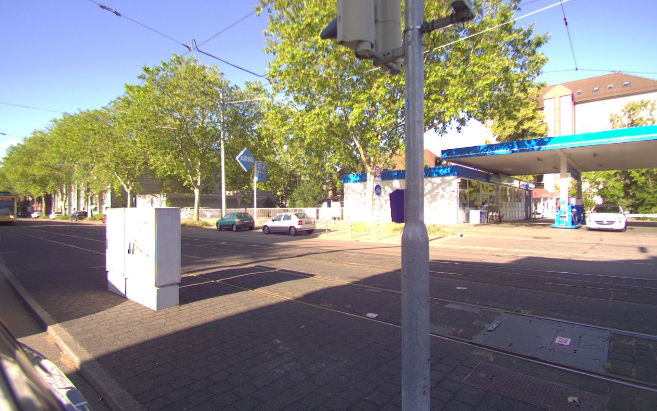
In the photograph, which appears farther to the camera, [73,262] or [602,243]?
[602,243]

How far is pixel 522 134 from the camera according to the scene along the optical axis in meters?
51.7

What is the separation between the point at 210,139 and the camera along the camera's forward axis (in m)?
36.9

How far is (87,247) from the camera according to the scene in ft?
44.1

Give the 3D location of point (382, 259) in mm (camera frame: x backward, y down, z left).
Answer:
(-9256, 1463, -1585)

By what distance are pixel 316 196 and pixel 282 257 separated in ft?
71.7

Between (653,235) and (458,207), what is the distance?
9.48 meters

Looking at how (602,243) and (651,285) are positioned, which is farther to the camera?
(602,243)

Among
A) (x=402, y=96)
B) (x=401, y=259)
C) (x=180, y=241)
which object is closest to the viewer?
(x=402, y=96)

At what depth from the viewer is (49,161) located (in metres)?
59.4

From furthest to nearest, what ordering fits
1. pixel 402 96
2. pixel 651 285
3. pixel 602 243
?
pixel 602 243, pixel 651 285, pixel 402 96

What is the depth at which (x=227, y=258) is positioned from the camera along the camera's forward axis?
9.81m

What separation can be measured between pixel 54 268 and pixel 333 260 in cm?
690

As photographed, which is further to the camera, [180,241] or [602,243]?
[602,243]

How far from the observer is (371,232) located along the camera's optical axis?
819 inches

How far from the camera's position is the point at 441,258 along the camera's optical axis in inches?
378

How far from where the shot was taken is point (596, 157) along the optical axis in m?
22.7

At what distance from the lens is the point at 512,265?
804 cm

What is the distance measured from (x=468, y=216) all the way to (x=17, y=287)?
79.4 ft

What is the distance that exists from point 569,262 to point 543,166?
21888 mm

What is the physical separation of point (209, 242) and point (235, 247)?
2929 millimetres

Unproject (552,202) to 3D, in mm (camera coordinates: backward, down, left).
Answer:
(-47324, -267, -31729)

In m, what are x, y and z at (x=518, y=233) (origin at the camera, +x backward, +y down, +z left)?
(-17.74, 1.47, -10.12)
